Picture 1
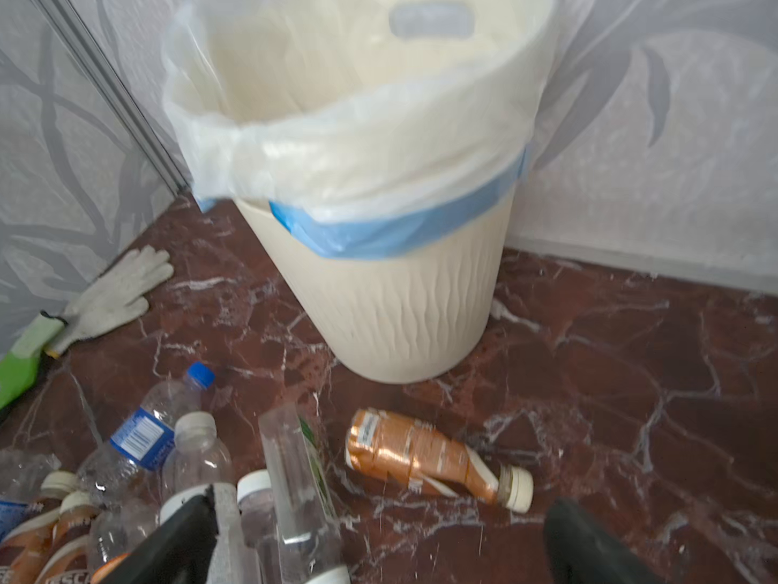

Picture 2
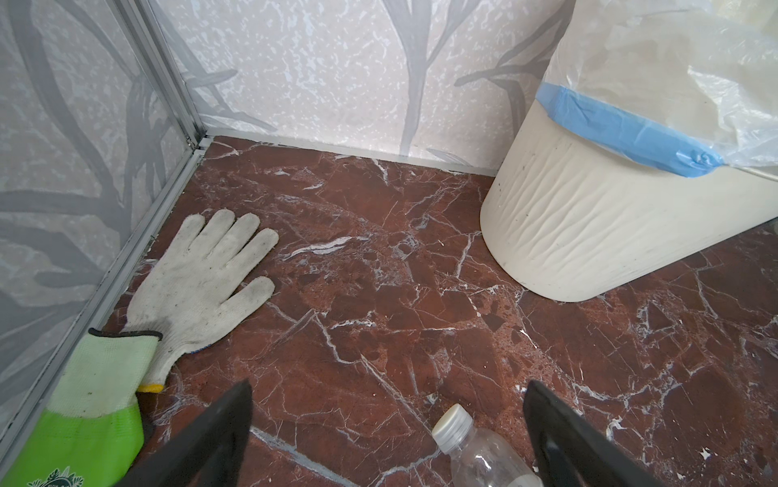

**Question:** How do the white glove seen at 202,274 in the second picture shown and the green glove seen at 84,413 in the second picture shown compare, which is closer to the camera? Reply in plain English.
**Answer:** The green glove sits closer.

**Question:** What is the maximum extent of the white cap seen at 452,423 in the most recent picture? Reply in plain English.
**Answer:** My estimate is 1.6 inches.

